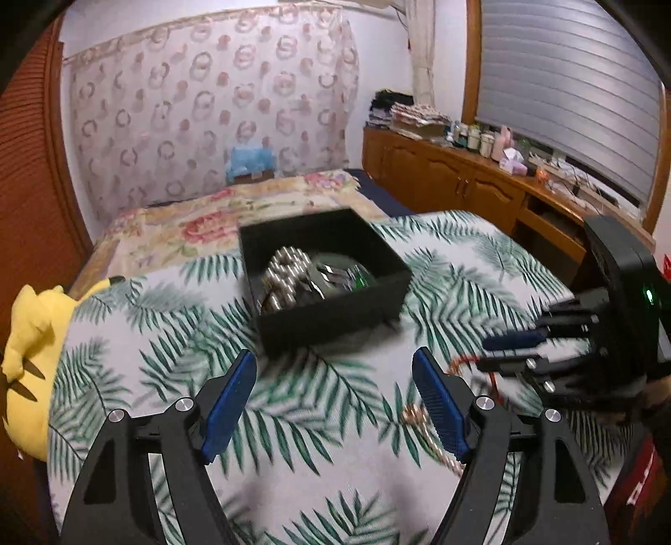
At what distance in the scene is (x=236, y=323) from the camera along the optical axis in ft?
0.753

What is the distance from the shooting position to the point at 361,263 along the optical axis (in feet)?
0.936

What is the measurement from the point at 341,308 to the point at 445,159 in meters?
1.543

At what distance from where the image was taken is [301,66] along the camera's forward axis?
1422 mm

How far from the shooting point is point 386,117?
1734 millimetres

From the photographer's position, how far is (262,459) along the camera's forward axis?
141mm

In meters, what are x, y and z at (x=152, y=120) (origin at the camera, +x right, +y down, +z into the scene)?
(-1.314, -1.187, 1.212)

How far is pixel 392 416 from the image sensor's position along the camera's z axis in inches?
6.65

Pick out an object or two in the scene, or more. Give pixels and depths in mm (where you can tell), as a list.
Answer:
- yellow plush toy [32, 361]
- wooden cabinet [453, 180]: 1334 mm
- black open box [336, 319]: 200 mm
- floral cover [201, 227]: 970 mm

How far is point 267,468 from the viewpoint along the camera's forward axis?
13.6cm

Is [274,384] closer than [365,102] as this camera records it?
Yes

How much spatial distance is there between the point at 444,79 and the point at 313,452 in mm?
2337

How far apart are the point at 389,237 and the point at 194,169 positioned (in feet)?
6.230

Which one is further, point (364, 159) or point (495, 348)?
point (364, 159)

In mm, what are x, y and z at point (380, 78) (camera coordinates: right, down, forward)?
(389, -1787, 1673)

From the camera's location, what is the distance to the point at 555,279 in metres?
0.296

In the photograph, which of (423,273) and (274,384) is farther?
(423,273)

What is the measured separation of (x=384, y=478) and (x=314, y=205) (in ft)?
3.606
